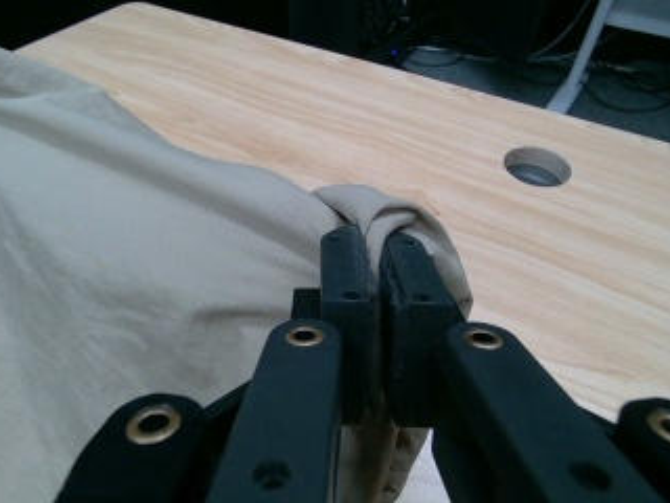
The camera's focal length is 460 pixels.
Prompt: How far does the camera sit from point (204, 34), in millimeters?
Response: 519 millimeters.

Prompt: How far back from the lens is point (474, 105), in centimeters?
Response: 41.0 centimeters.

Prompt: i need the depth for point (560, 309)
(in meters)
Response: 0.263 meters.

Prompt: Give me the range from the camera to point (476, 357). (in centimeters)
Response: 6.7 centimeters.

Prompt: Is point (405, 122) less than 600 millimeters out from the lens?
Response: Yes.

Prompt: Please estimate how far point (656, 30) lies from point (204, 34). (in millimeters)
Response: 1491 millimeters.

